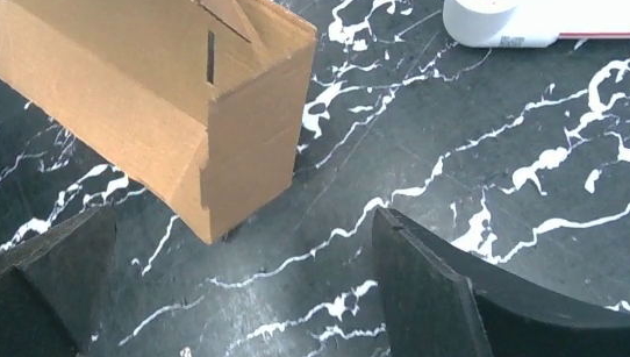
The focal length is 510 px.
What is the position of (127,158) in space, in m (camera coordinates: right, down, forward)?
(-0.105, -0.011, 0.272)

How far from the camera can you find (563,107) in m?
0.252

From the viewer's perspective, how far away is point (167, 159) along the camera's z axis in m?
0.262

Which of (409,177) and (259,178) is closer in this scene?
(259,178)

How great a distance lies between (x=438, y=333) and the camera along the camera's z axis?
0.324 ft

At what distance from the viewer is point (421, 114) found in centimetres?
26.2

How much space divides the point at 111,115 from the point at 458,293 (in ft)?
0.773

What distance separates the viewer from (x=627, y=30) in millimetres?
234

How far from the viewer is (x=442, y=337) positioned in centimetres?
9.7

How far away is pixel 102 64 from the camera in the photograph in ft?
0.869

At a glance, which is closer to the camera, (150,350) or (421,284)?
(421,284)

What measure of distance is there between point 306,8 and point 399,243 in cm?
19.4

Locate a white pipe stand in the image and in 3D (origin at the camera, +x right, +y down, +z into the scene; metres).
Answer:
(517, 2), at (0.085, -0.074, 0.217)

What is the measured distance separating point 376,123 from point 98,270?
0.169m

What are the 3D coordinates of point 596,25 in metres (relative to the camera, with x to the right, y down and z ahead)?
(0.126, -0.069, 0.235)

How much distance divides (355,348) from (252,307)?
0.177ft

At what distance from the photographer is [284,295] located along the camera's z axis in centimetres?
25.6

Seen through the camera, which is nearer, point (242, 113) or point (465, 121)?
point (242, 113)
